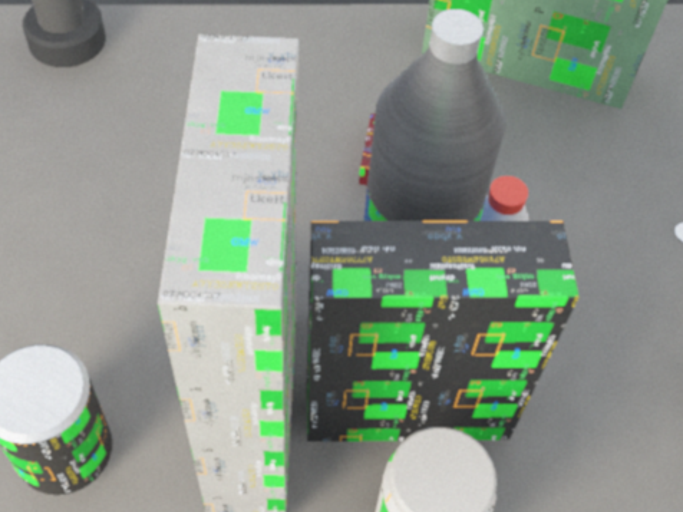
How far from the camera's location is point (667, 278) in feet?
2.765

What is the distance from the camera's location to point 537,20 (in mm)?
903

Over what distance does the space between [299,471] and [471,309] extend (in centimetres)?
23.2

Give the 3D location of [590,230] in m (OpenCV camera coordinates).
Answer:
(0.231, -0.024, 0.869)

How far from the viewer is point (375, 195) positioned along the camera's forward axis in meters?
0.670

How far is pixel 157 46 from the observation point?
97.8 cm

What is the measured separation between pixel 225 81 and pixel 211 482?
0.278m

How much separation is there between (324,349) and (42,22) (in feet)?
1.698

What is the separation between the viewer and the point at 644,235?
0.868m

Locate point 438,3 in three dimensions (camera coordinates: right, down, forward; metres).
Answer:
(0.096, -0.251, 0.927)

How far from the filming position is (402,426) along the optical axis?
28.37 inches

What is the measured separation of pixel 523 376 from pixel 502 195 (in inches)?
6.30

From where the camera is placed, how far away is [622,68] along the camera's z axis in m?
0.914

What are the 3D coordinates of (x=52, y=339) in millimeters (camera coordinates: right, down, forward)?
(-242, 70, 782)

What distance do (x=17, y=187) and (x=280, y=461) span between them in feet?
1.386

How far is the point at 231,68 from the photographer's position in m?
0.527

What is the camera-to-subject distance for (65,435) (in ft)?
2.071
